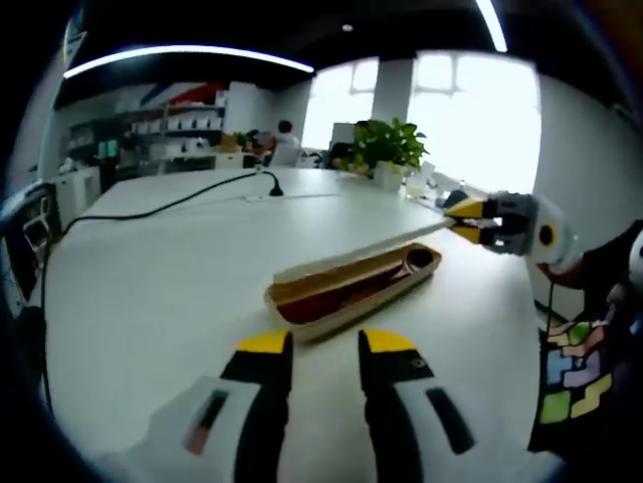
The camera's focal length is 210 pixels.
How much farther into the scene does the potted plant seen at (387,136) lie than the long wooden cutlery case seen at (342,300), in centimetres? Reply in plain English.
By about 73.4 cm.

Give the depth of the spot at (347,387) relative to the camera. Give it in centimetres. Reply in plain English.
Looks like 10.9 cm.

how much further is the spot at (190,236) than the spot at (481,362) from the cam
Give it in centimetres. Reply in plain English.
Around 13.1 cm deeper.

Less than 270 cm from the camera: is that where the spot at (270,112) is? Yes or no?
no

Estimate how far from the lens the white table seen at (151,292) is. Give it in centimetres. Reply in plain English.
It's 14.2 cm away.

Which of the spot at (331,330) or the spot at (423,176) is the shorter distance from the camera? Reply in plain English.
I'd say the spot at (331,330).

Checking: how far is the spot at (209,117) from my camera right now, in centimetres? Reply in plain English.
That's 347.1 cm.

